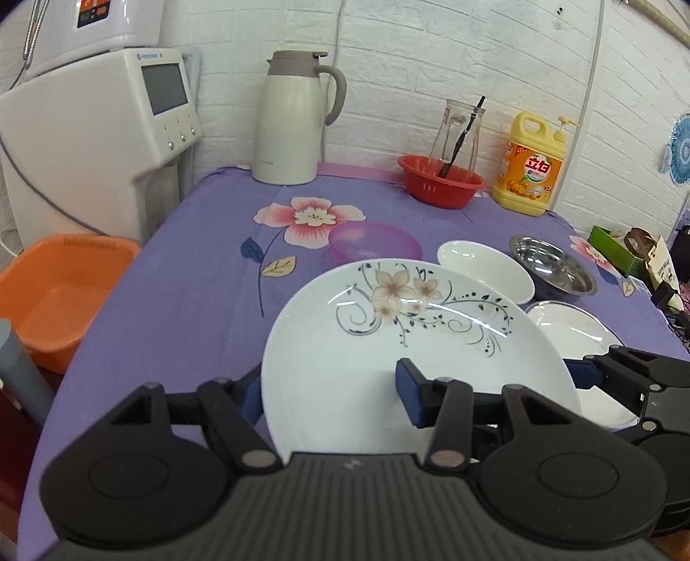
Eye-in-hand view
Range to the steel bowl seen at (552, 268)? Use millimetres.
approx. 418 millimeters
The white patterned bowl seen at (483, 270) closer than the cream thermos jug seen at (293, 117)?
yes
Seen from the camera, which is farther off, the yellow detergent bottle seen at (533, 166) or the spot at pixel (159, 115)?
the yellow detergent bottle seen at (533, 166)
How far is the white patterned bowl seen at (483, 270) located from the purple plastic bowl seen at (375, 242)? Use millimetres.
approx. 134 millimeters
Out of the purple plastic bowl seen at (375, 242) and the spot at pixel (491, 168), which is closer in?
the purple plastic bowl seen at (375, 242)
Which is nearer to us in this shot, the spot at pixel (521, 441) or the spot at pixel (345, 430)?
the spot at pixel (521, 441)
